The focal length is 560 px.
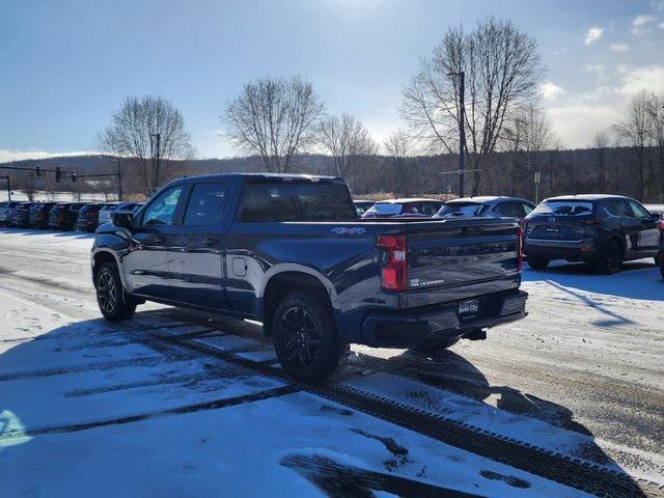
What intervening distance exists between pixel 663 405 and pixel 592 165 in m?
70.8

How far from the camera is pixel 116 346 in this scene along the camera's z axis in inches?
241

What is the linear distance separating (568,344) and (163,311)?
216 inches

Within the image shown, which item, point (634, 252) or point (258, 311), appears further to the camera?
point (634, 252)

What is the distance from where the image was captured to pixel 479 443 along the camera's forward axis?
11.9ft

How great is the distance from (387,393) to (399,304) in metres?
0.95

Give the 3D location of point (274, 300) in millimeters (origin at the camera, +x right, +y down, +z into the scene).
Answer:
(-537, 479, 5203)

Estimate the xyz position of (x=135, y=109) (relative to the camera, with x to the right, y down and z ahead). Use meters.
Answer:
(-26.50, -18.81, 75.25)

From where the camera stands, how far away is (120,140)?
76188 mm

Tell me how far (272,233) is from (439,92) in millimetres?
36230

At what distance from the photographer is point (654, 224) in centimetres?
1212

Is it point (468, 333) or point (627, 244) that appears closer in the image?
point (468, 333)

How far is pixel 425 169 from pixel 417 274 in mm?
68628

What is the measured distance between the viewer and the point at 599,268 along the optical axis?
37.0 feet

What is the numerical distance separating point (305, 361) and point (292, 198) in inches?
73.3

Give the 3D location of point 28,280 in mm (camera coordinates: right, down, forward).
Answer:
(-6272, 654, 11539)

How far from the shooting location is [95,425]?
388 cm

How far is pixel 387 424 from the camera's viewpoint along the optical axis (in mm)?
3949

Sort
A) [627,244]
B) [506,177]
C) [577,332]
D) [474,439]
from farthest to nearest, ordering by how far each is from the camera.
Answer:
[506,177], [627,244], [577,332], [474,439]

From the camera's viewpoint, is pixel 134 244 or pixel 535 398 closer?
pixel 535 398

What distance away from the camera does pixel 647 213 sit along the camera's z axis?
40.1ft

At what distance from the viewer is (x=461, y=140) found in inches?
1044

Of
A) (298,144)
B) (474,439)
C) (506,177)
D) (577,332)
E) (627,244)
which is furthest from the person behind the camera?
(298,144)
